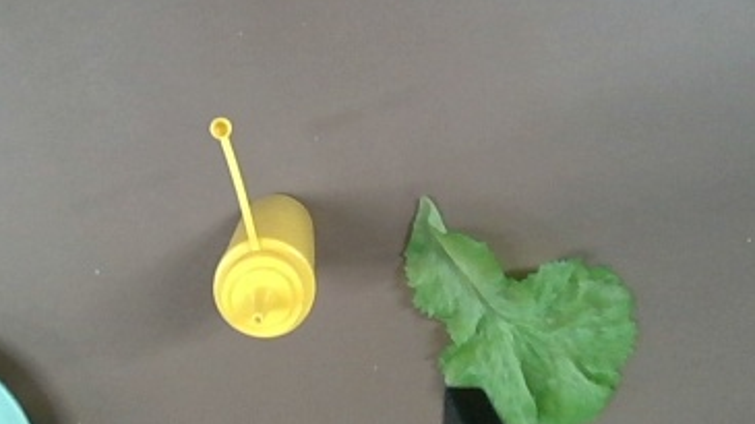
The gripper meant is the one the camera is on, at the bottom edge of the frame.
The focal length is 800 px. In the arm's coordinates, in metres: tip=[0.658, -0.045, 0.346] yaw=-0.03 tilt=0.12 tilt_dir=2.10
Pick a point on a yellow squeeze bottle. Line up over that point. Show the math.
Yellow squeeze bottle: pixel (265, 286)
Where the gripper would land: (273, 228)
Offset right in the image ≈ -0.002 m
Offset up in the image ≈ -0.020 m
Image right, in the arm's axes = (cos(yaw), sin(yaw)) = (cos(-0.03), sin(-0.03)) = (1.000, -0.030)
Image up, in the arm's axes = (-sin(yaw), cos(yaw)) = (0.030, 1.000)
Move = offset right * image right + offset up * image up = -0.002 * (1.000, -0.030) + (-0.020) * (0.030, 1.000) = (-0.003, -0.020) m
Target = tip + move = (0.658, -0.045) + (-0.003, -0.020) = (0.655, -0.065) m
Length of the move = sqrt((-0.003)^2 + (-0.020)^2) = 0.02022 m
Already lined up (within 0.02 m)? 0.02022 >= 0.02, so no
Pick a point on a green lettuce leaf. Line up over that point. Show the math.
Green lettuce leaf: pixel (545, 338)
Where the gripper would land: (273, 228)
Offset right in the image ≈ 0.161 m
Offset up in the image ≈ -0.084 m
Image right, in the arm's axes = (cos(yaw), sin(yaw)) = (cos(-0.03), sin(-0.03)) = (1.000, -0.030)
Image up, in the arm's axes = (-sin(yaw), cos(yaw)) = (0.030, 1.000)
Move = offset right * image right + offset up * image up = 0.161 * (1.000, -0.030) + (-0.084) * (0.030, 1.000) = (0.158, -0.089) m
Target = tip + move = (0.658, -0.045) + (0.158, -0.089) = (0.816, -0.134) m
Length of the move = sqrt(0.158^2 + (-0.089)^2) = 0.181 m
Already lined up (within 0.02 m)? 0.181 >= 0.02, so no
